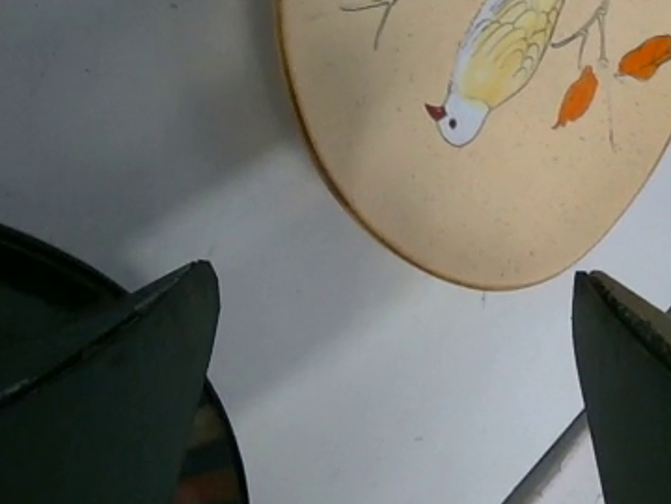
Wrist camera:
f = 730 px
1. If an object at the centre and the painted bird were listed from right to left, would the painted bird be listed before or after the centre object?
a: after b: before
b
2. If the painted bird must end up exactly halfway across the photo, which way does it travel, left or right?
a: left b: right
a
